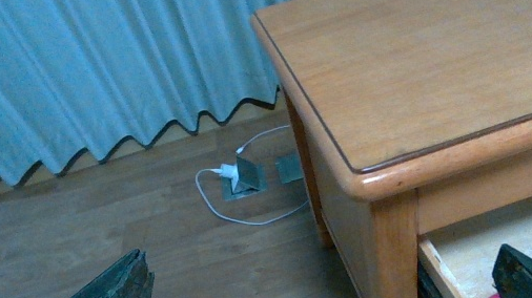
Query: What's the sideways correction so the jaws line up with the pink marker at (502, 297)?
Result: That's 1.7 in right.
